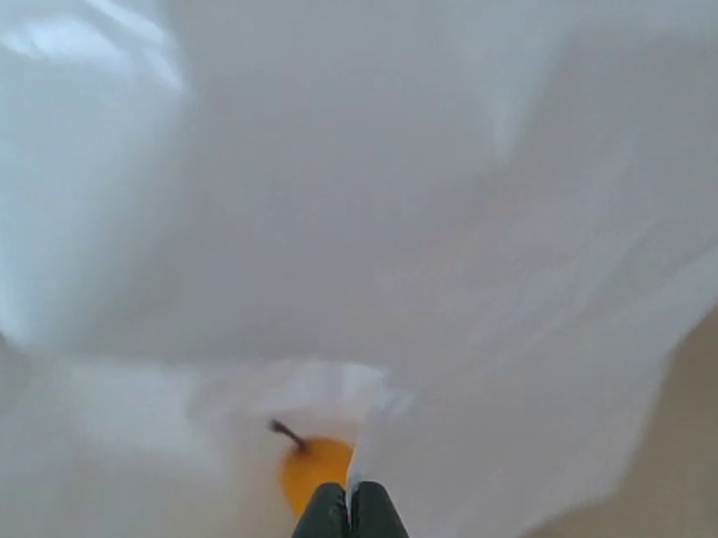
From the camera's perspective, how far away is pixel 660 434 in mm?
299

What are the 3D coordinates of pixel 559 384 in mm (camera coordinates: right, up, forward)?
(100, -58, 339)

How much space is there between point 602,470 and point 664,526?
0.036 meters

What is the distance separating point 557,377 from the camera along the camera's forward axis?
1.121 feet

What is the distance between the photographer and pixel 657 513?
28.2 centimetres

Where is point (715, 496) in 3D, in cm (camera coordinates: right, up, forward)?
(14.6, -9.3, 27.5)

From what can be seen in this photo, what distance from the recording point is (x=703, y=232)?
0.349 meters

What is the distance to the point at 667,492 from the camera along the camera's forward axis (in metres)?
0.284

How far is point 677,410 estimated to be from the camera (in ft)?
0.988

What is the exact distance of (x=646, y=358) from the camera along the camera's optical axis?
1.076 feet

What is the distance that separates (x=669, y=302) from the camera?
0.338 meters

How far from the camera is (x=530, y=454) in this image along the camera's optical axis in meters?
0.329

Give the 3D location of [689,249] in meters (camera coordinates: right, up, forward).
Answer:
(0.168, 0.010, 0.347)
